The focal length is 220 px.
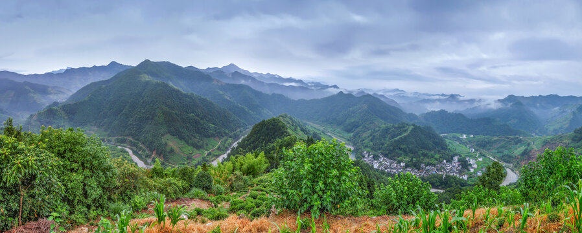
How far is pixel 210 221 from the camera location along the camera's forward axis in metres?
9.92

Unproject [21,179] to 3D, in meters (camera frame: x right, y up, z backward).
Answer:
(-9.99, -2.34, -8.07)

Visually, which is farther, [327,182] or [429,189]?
[429,189]

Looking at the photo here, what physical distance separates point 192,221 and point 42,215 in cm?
583

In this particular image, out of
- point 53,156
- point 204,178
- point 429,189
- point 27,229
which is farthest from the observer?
point 204,178

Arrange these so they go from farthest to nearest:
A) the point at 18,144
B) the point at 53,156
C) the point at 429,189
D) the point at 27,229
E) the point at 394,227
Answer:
the point at 429,189 > the point at 53,156 > the point at 18,144 > the point at 27,229 > the point at 394,227

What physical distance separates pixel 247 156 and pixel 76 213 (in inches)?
1341

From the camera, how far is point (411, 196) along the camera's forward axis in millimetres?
13430

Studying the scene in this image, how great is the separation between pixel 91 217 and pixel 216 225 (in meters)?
7.99

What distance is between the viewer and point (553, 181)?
9.73 meters

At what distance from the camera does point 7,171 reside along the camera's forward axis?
7652mm

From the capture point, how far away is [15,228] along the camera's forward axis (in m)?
7.25

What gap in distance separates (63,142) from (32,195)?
418cm

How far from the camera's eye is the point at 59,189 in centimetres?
938

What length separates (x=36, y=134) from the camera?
11.9 metres

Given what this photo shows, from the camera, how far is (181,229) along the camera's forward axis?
21.7 feet

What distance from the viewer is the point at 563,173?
975 cm

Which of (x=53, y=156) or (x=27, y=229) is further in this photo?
(x=53, y=156)

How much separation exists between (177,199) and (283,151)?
12.9 m

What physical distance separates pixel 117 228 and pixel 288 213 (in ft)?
18.0

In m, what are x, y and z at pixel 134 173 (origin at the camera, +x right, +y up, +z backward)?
(-10.54, -3.86, -14.68)

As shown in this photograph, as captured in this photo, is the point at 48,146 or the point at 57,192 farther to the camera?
the point at 48,146

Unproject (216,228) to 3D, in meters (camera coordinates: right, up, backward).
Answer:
(-2.34, -3.53, -6.88)
